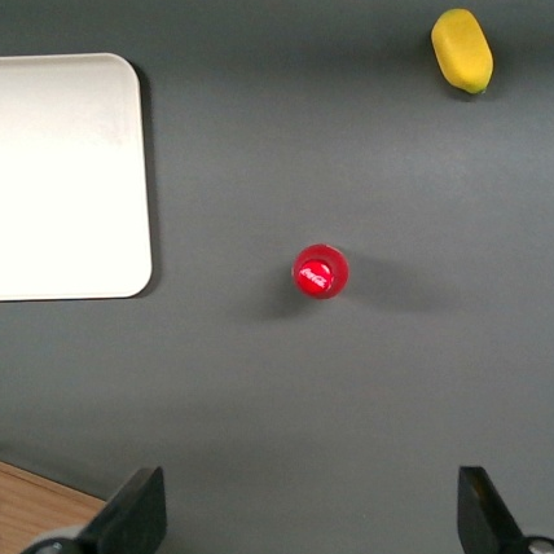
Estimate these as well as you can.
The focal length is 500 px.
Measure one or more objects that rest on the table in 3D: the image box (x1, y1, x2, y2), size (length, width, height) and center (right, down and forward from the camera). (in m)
- red bottle: [293, 243, 349, 299], [0.045, 0.044, 0.163], [0.045, -0.009, 0.486] m

